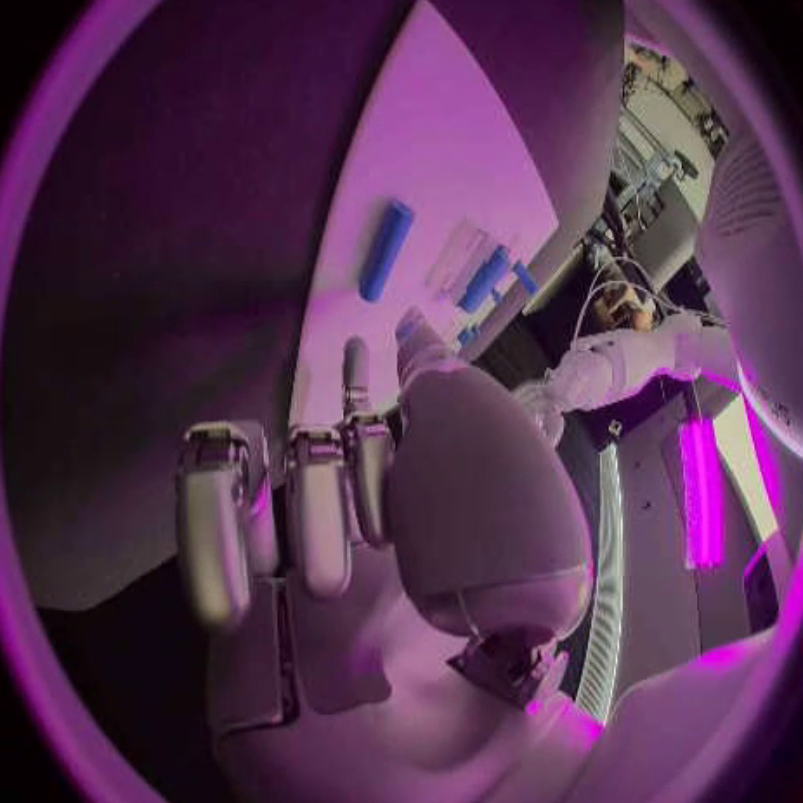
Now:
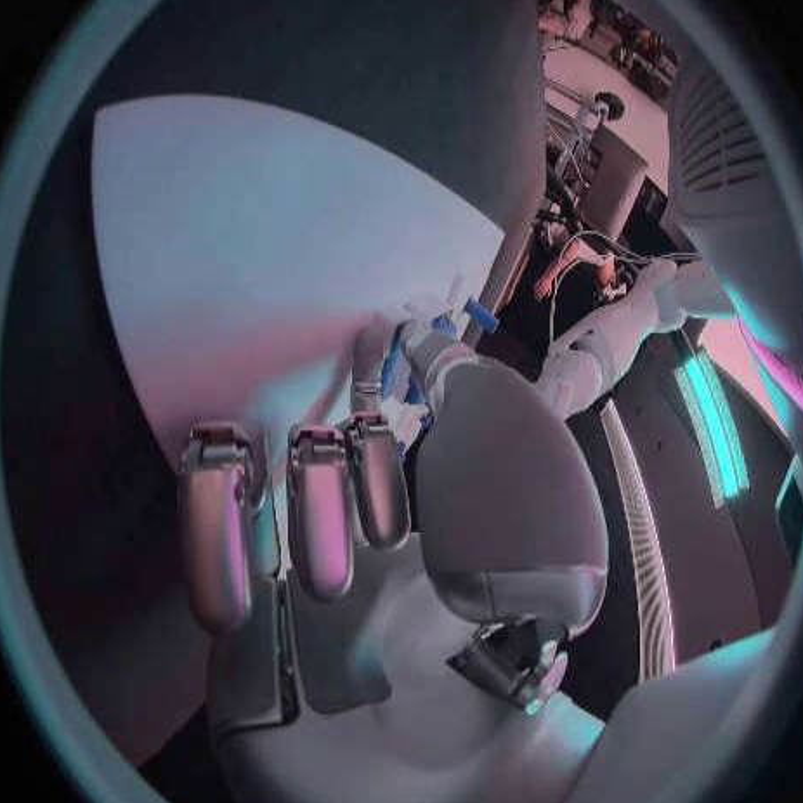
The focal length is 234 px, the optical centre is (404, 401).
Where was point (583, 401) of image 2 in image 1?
[591, 396]
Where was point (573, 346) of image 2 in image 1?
[593, 348]
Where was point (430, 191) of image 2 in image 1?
[521, 154]
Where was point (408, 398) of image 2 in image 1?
[462, 301]
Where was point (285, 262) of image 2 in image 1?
[444, 140]
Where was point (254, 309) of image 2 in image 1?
[420, 153]
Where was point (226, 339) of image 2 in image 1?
[402, 157]
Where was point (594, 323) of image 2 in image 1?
[616, 338]
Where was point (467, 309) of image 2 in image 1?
[515, 269]
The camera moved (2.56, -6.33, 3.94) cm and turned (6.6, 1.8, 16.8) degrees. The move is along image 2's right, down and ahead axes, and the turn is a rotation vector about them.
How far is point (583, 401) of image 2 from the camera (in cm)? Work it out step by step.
Same point in image 1: (591, 396)
Lens distortion: too large to triangulate
Estimated depth ≈ 31.8 cm
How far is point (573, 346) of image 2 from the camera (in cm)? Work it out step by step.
Same point in image 1: (593, 348)
Lens distortion: too large to triangulate
Estimated depth ≈ 34.6 cm
